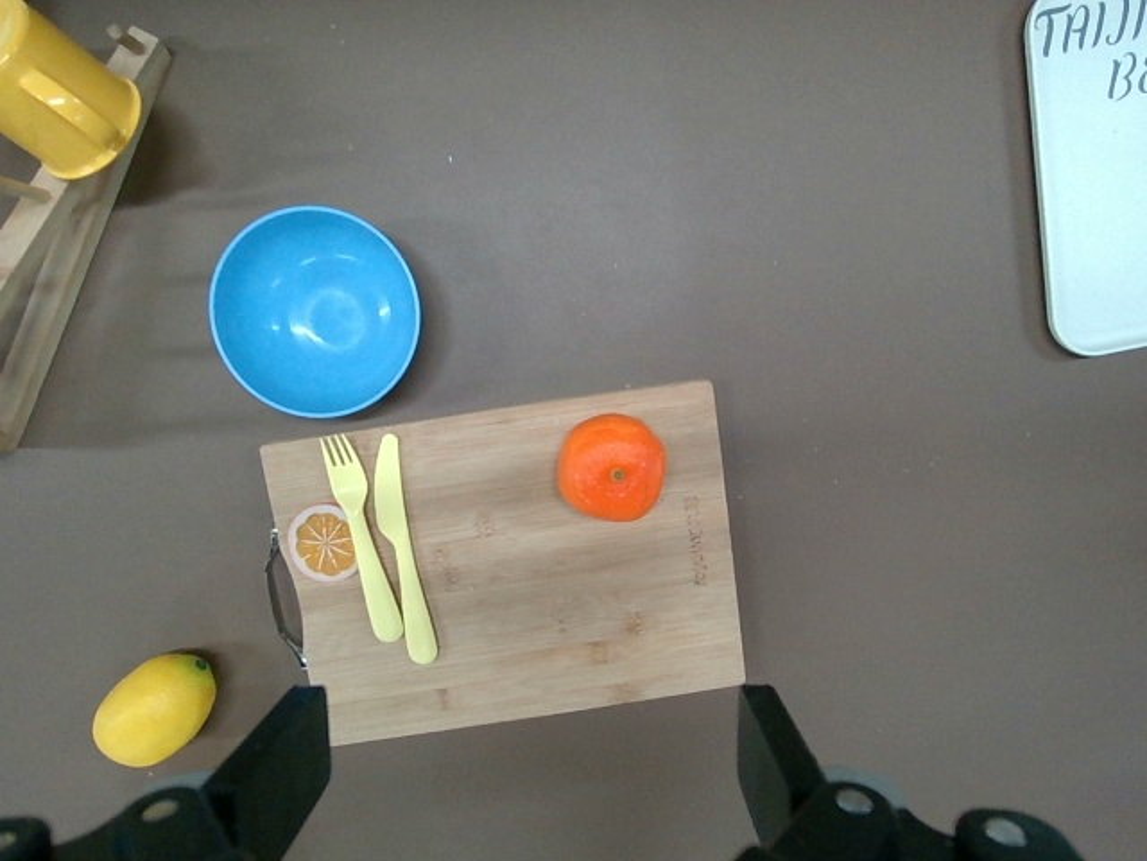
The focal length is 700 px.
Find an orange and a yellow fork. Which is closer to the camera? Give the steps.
Orange: at (612, 461), depth: about 44.7 cm
Yellow fork: at (344, 470), depth: about 49.5 cm
Depths: 44.7 < 49.5
Closer: orange
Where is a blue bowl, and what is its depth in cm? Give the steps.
Location: (316, 313)
Endpoints: (210, 312), (420, 312)
Apparent size = 420 - 210 = 210 px
Physical size: about 13.4 cm
Distance from the camera = focal length * physical size / apparent size = 700 * 13.4 / 210 = 44.7 cm
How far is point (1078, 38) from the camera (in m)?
0.490
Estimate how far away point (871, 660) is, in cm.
55.0
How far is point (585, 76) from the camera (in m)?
0.483
